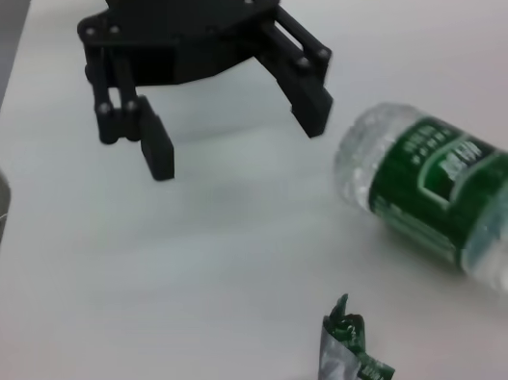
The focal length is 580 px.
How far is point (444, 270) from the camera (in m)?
0.299
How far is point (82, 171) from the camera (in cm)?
39.3
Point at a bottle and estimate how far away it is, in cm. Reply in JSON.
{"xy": [434, 181], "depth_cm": 27.1}
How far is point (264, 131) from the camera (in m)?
0.395
